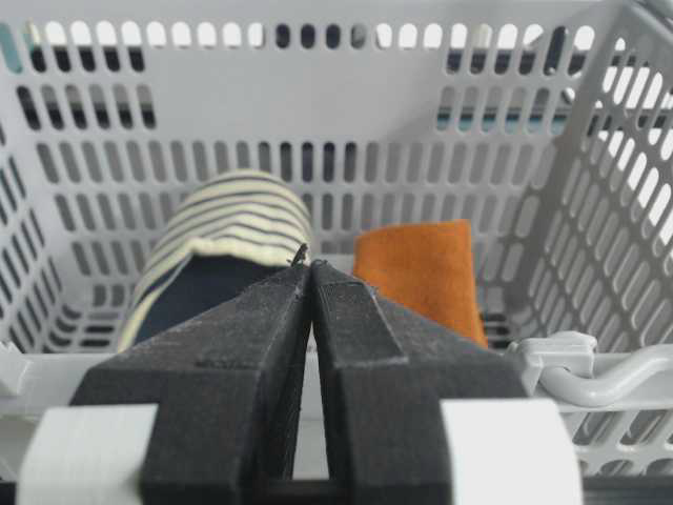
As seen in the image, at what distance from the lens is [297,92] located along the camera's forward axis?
1.493 ft

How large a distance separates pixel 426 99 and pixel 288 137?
100mm

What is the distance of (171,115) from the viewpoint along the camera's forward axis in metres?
0.464

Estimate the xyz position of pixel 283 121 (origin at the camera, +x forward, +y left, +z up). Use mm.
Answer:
(470, 29, 89)

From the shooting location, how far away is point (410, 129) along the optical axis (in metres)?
0.478

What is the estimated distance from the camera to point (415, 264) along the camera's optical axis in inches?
16.95

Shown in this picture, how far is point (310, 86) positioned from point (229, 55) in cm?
5.8

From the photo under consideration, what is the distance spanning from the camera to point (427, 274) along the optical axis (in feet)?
1.390

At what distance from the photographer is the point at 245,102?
0.459m

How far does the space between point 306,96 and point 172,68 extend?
90mm

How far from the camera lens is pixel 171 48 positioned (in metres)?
0.431

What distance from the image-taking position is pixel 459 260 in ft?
1.399

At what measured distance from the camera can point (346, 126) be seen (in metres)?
0.474

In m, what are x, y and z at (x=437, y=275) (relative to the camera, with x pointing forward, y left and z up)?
(0.421, -0.071, -0.017)

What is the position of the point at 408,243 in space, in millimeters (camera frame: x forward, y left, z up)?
(442, -55, 3)
